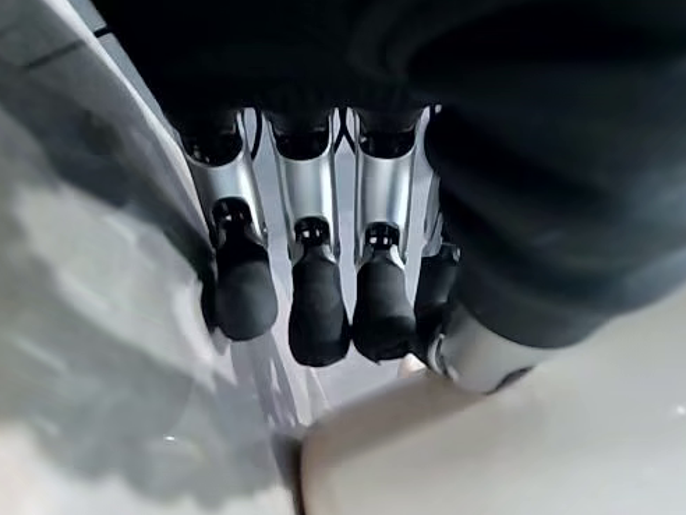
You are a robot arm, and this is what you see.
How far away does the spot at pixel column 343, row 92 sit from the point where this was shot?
0.076 m.
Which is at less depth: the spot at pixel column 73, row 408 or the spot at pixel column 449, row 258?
The spot at pixel column 73, row 408.
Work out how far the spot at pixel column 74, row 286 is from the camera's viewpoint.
0.071 m.
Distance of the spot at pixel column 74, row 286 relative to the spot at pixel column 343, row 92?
0.054 m.
